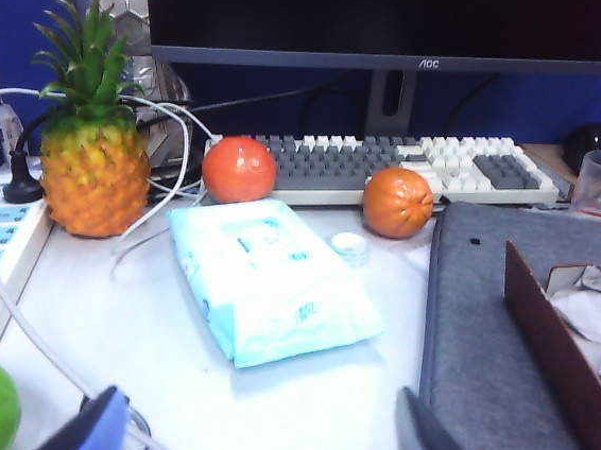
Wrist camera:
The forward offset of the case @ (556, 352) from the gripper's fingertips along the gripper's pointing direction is 0.158 m.
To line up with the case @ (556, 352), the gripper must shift right.
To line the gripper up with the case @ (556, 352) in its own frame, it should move 0.167 m right and 0.153 m down.
